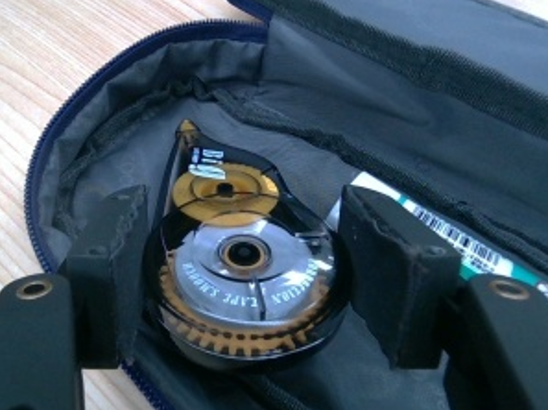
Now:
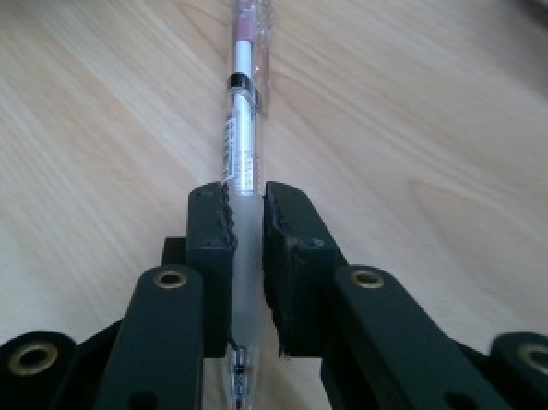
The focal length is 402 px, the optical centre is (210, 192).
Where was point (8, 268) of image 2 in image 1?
out of view
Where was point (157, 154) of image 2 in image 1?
out of view
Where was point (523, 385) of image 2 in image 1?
on the gripper
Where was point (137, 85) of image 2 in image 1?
out of view
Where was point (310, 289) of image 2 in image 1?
on the gripper
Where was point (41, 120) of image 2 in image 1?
out of view
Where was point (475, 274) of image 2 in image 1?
out of view
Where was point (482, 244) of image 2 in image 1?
out of view
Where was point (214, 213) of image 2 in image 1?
on the gripper
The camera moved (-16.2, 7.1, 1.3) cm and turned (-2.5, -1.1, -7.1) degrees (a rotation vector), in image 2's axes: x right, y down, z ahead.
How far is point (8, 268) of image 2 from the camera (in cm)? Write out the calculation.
In image 1: out of view, so can't triangulate
Depth ≈ 11.6 cm
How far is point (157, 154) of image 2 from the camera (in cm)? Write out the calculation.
In image 1: out of view, so can't triangulate
Depth ≈ 12.9 cm
